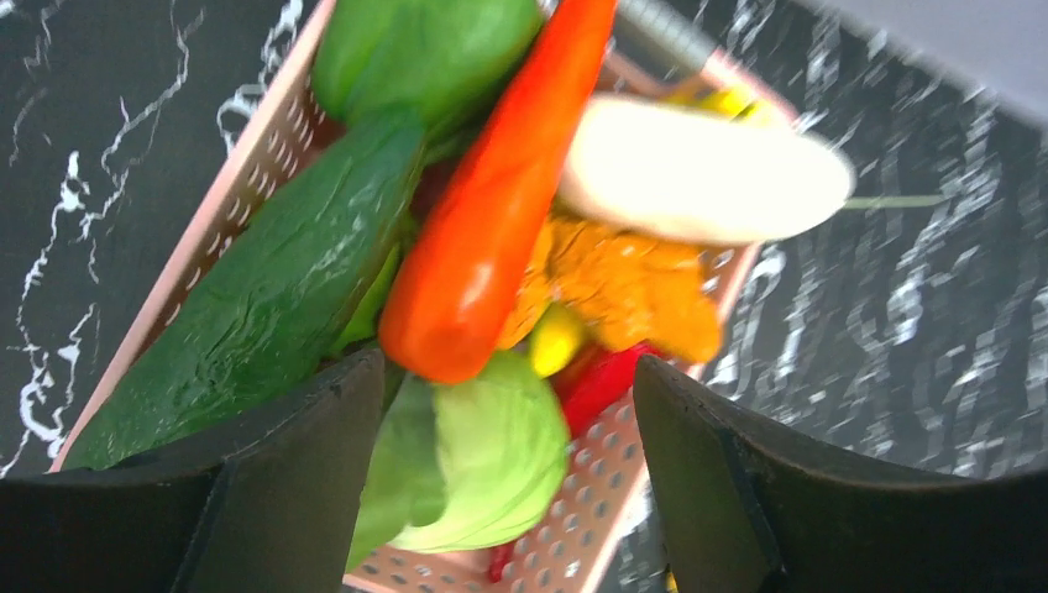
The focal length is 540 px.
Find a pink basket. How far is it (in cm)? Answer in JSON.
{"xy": [565, 549], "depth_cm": 25.5}
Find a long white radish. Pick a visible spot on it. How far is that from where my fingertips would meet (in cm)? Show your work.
Where the fingertips would meet: pixel (505, 365), depth ≈ 14.9 cm
Long white radish: pixel (686, 176), depth ≈ 21.3 cm
Ahead = object depth − fingertip depth = 21.3 − 14.9 = 6.4 cm
Right of the fingertips ≈ 7.1 cm
Down from the fingertips ≈ -6.8 cm
Straight-line distance = √(ahead² + right² + down²) = √(6.4² + 7.1² + (-6.8)²) = 11.7 cm
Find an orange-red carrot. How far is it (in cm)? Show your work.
Position in the image: (452, 295)
Opposite edges: (460, 163), (551, 202)
Span in pixels = √((551 − 460)² + (202 − 163)²) = 99 px
True span ≈ 3.6 cm
Depth = focal length × true span ÷ span in pixels = 540 × 3.6 ÷ 99 = 19.6 cm
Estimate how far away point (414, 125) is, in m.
0.177
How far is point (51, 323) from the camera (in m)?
0.243
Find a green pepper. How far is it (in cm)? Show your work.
Position in the image: (426, 54)
Opposite edges: (312, 71), (513, 71)
Span in pixels = 513 − 312 = 201 px
True span ≈ 7.4 cm
Depth = focal length × true span ÷ span in pixels = 540 × 7.4 ÷ 201 = 19.9 cm
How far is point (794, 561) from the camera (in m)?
0.065
